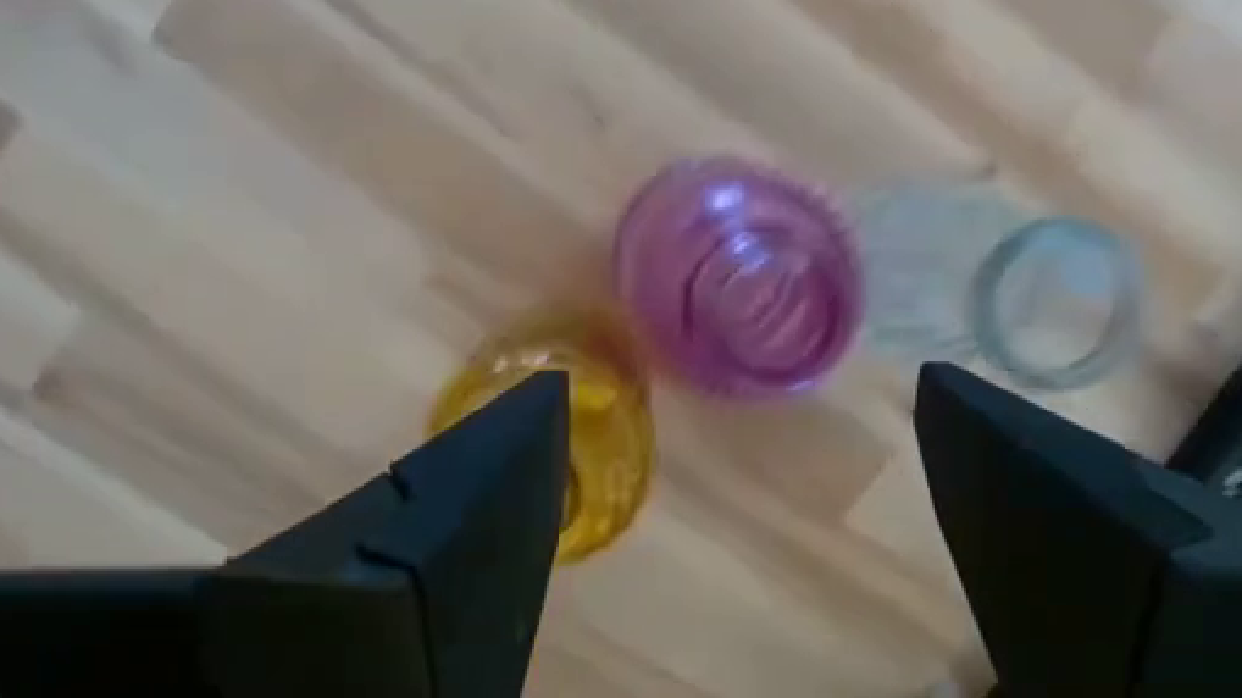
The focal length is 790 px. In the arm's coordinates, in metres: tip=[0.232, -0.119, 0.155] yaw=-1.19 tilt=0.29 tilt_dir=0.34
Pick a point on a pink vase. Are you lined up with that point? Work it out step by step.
Pink vase: pixel (735, 279)
Going straight down, the gripper lands at: (715, 328)
Error right in the picture ≈ 0.004 m
Error up in the picture ≈ 0.011 m
Picture right, in the arm's axes = (cos(yaw), sin(yaw)) = (cos(-1.19), sin(-1.19)) = (0.372, -0.928)
Picture up, in the arm's axes = (-sin(yaw), cos(yaw)) = (0.928, 0.372)
Move = error right * picture right + error up * picture up = 0.004 * (0.372, -0.928) + 0.011 * (0.928, 0.372) = (0.012, 0.000) m
New position = tip + move = (0.232, -0.119) + (0.012, 0.000) = (0.244, -0.119) m
Distance to move = sqrt(0.012^2 + 0.000^2) = 0.012 m
Lined up (within 0.02 m)? 0.012 < 0.02, so yes
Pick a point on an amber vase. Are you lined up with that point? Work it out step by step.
Amber vase: pixel (603, 450)
Going straight down, the gripper lands at: (715, 328)
Error right in the picture ≈ -0.026 m
Error up in the picture ≈ -0.035 m
Picture right, in the arm's axes = (cos(yaw), sin(yaw)) = (cos(-1.19), sin(-1.19)) = (0.372, -0.928)
Picture up, in the arm's axes = (-sin(yaw), cos(yaw)) = (0.928, 0.372)
Move = error right * picture right + error up * picture up = -0.026 * (0.372, -0.928) + (-0.035) * (0.928, 0.372) = (-0.042, 0.011) m
New position = tip + move = (0.232, -0.119) + (-0.042, 0.011) = (0.190, -0.108) m
Distance to move = sqrt((-0.042)^2 + 0.011^2) = 0.043 m
Lined up (within 0.02 m)? 0.043 >= 0.02, so no
